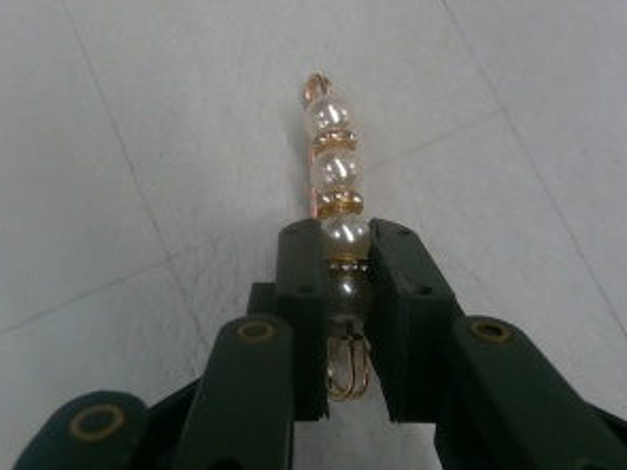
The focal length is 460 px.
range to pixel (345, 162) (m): 0.090
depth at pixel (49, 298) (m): 0.109
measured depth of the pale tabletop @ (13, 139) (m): 0.114
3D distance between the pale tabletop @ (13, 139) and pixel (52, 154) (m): 0.011
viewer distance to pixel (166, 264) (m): 0.111
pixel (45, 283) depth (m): 0.110
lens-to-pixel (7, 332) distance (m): 0.108
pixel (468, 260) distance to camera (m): 0.114
